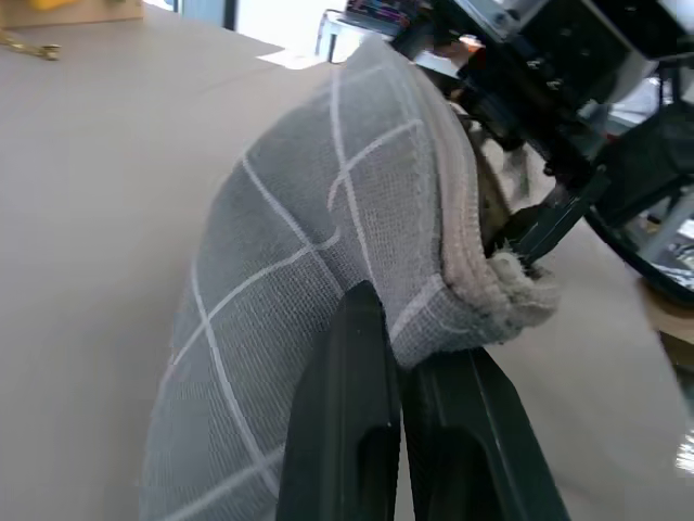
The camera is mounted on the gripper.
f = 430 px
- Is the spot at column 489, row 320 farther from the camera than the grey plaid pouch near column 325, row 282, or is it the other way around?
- the grey plaid pouch near column 325, row 282
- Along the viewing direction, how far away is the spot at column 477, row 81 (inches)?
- around 6.4in
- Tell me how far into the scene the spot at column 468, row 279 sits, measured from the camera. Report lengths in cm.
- around 6.2cm
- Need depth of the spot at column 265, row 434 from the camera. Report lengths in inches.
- around 3.2in
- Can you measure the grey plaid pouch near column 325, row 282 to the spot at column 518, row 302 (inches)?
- around 1.7in
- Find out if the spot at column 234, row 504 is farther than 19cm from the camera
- no
